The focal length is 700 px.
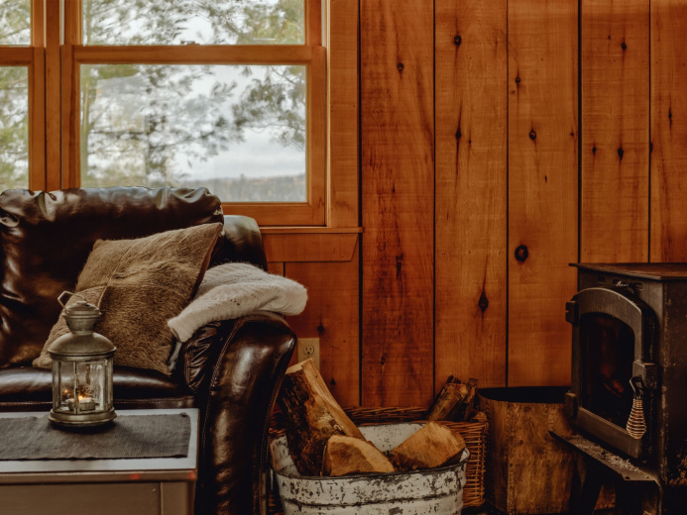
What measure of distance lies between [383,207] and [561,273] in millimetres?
720

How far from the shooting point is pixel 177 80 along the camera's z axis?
8.62ft

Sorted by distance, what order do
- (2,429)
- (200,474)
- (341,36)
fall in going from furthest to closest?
1. (341,36)
2. (200,474)
3. (2,429)

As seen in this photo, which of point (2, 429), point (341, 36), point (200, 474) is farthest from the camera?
point (341, 36)

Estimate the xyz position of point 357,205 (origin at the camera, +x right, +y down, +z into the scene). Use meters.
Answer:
(0.05, -0.19, 2.56)

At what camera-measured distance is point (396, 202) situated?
2576 mm

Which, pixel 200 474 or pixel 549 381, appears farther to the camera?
pixel 549 381

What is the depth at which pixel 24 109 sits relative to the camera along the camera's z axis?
2.62m

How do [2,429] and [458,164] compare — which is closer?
[2,429]

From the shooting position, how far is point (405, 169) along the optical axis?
8.44 feet

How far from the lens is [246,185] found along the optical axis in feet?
8.75

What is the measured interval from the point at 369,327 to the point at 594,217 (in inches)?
37.2

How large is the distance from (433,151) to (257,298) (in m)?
1.15

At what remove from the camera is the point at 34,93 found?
8.49 ft

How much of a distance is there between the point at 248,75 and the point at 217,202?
0.62 meters

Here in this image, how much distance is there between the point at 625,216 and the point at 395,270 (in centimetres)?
90

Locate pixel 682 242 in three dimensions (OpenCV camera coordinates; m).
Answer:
(1.29, -0.06, 2.67)

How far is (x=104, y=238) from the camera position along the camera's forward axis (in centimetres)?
216

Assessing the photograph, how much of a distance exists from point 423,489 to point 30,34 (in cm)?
218

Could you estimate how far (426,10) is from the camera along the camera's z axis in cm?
257

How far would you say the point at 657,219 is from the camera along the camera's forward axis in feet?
8.72

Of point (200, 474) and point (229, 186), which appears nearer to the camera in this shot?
point (200, 474)

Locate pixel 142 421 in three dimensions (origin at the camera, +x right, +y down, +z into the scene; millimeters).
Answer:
(-378, 308, 1306)
